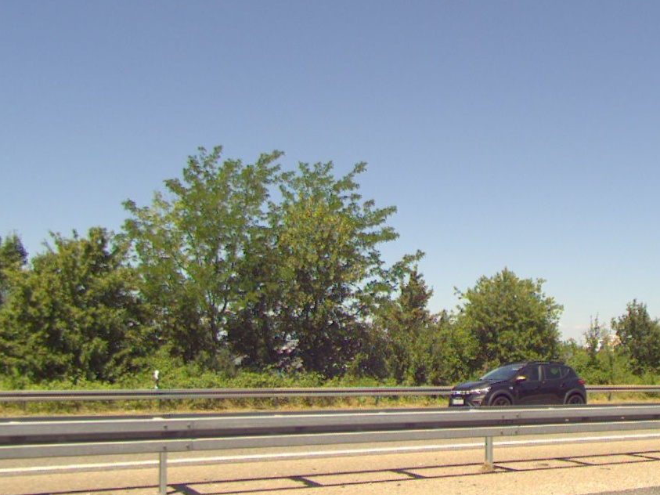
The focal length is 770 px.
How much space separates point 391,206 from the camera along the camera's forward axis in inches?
1367

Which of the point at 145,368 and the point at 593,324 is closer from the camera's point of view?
the point at 145,368

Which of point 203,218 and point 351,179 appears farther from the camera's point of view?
point 351,179

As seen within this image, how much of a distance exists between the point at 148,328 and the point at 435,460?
907 inches

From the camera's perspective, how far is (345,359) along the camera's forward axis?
1516 inches

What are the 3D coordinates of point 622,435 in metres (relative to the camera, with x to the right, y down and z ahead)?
(5.04, 3.07, 12.60)

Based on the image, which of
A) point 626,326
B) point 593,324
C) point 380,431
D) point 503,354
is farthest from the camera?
point 626,326

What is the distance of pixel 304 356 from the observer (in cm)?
3213

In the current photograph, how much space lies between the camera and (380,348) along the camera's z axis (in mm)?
38562

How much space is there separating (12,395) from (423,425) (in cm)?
1845

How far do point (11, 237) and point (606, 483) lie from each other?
94.9ft

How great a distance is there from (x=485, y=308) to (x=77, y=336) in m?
18.6

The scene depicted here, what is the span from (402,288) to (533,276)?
6.85 meters

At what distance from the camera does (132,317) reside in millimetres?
31132

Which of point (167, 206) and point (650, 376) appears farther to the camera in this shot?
point (650, 376)

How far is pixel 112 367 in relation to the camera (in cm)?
2893

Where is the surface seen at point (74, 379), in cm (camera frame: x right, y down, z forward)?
(-885, 447, 2759)

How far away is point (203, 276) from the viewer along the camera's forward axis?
103 feet

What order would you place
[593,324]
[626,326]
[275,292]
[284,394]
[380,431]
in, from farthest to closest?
[626,326] → [593,324] → [275,292] → [284,394] → [380,431]

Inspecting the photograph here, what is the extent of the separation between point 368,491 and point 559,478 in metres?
2.24

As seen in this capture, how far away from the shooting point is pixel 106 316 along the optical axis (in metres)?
28.9

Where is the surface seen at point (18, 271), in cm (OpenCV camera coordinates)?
(-1142, 93, 2982)

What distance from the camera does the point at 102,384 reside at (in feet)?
80.8
